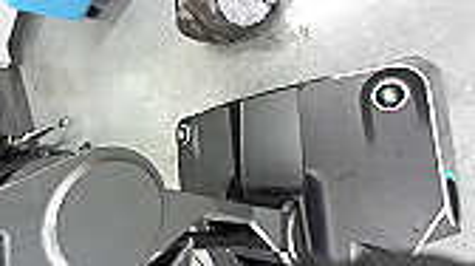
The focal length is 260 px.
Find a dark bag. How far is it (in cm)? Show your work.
Pixel: (202, 24)
Edges: (176, 21), (264, 21)
Size in the image = 264 − 176 = 88 px
Real size ≈ 28.1 cm
Depth = focal length × real size / size in the image = 260 × 28.1 / 88 = 83.0 cm
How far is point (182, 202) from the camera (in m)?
0.34
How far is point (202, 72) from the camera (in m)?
1.05
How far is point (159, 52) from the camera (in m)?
1.20
